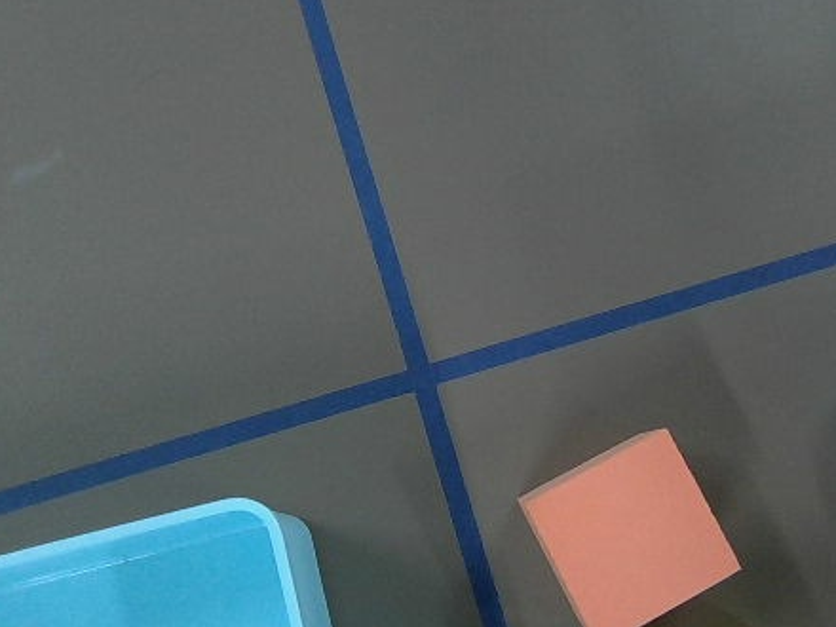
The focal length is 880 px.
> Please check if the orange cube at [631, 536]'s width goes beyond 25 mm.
yes
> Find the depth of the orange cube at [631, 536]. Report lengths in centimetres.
About 33.3 cm from the camera.
